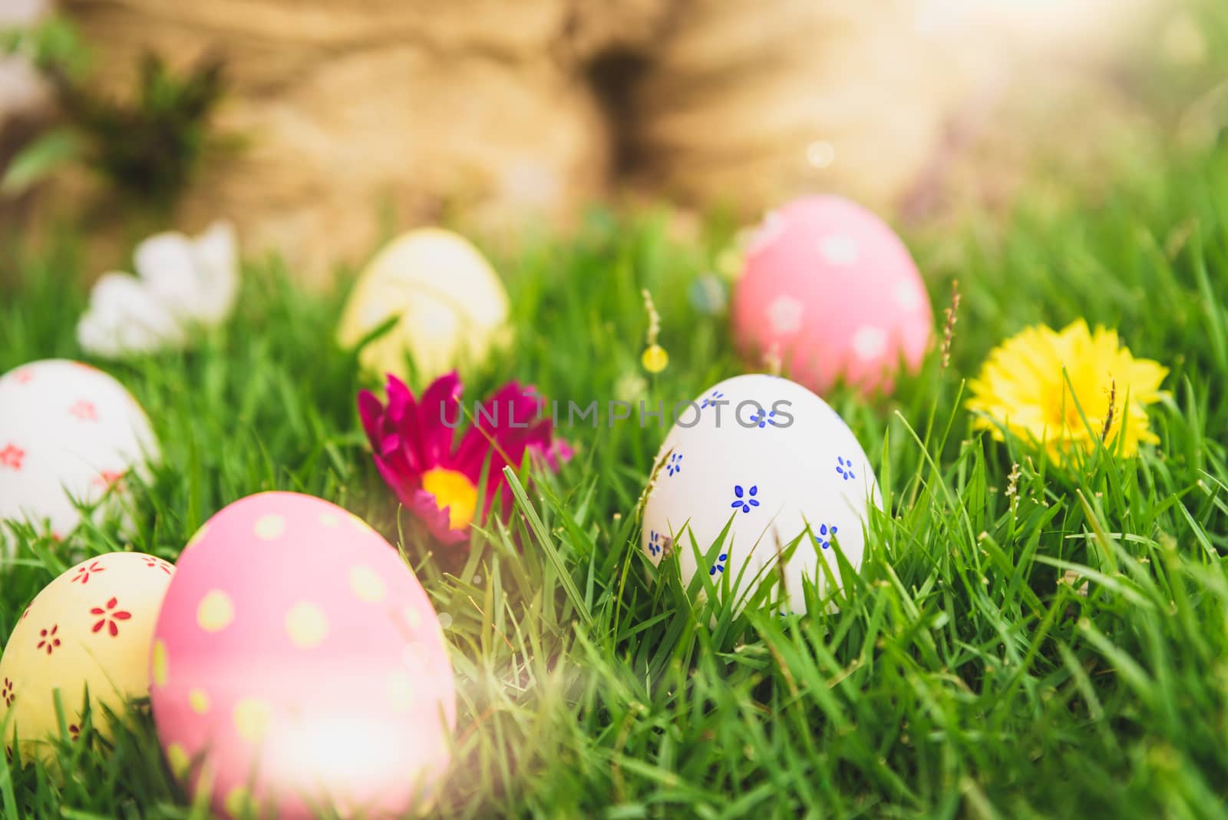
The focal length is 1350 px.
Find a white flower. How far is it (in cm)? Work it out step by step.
Pixel: (163, 293)
Edge pixels: (81, 345), (236, 248)
Apparent size = √((236 - 81)² + (345 - 248)²) = 183 px
Physical size ≈ 4.9 cm
Distance = focal length × physical size / apparent size = 1350 × 4.9 / 183 = 36.1 cm
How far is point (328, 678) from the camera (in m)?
0.212
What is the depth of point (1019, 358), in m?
0.290
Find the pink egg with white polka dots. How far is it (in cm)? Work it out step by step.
Pixel: (832, 297)
Edge pixels: (755, 233), (918, 366)
Apparent size = √((918 - 755)² + (366 - 233)²) = 210 px
Physical size ≈ 5.0 cm
Distance = focal length × physical size / apparent size = 1350 × 5.0 / 210 = 32.1 cm
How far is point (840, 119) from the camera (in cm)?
46.5
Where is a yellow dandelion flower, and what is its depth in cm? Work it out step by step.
Pixel: (1051, 401)
Edge pixels: (970, 383), (1162, 395)
Apparent size = √((1162 - 970)² + (395 - 383)²) = 192 px
Physical size ≈ 4.1 cm
Distance = focal length × physical size / apparent size = 1350 × 4.1 / 192 = 28.8 cm
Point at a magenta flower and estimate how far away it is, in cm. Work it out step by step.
Pixel: (450, 463)
Edge pixels: (374, 451), (570, 448)
Apparent size = √((570 - 374)² + (451 - 448)²) = 196 px
Physical size ≈ 4.0 cm
Distance = focal length × physical size / apparent size = 1350 × 4.0 / 196 = 27.6 cm
